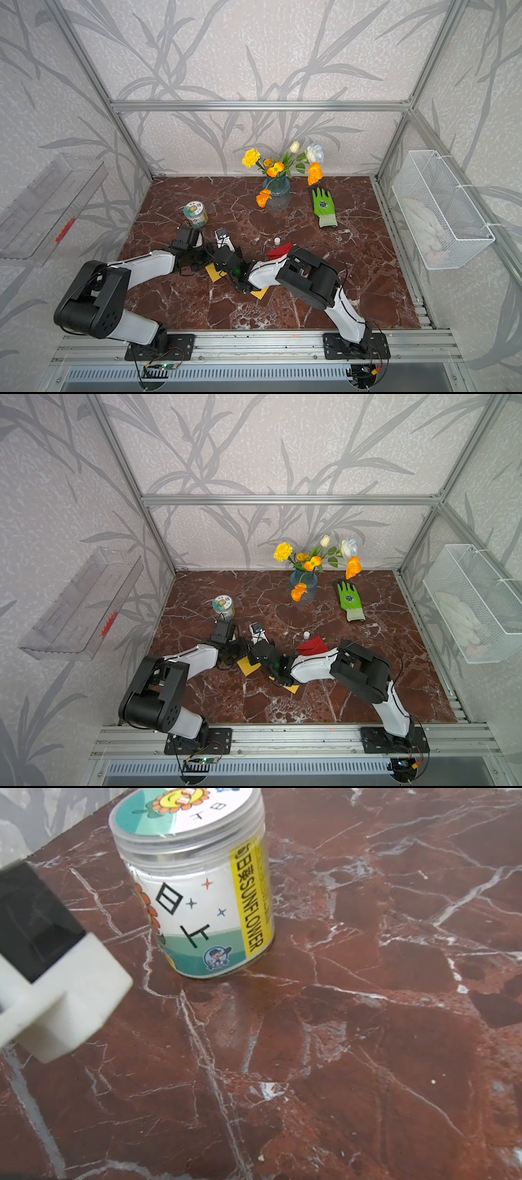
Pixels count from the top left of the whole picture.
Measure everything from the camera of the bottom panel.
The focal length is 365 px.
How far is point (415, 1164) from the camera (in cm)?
15.1
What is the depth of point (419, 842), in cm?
29.8
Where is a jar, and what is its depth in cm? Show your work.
Position in the image: (195, 877)
Endpoints: (140, 895), (263, 850)
Apparent size = √((263 − 140)² + (895 − 850)²) = 131 px
Real size ≈ 7.2 cm
Depth = focal length × real size / apparent size = 365 × 7.2 / 131 = 20.1 cm
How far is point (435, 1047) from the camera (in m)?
0.183
